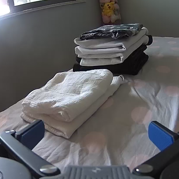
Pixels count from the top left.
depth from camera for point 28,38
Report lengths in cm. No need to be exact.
142 centimeters
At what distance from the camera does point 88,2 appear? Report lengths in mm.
1908 millimeters
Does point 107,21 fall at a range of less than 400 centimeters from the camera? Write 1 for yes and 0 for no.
1
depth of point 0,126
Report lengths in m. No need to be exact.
0.55 meters
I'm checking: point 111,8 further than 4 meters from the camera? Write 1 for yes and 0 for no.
0
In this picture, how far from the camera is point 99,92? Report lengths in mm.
532 millimeters
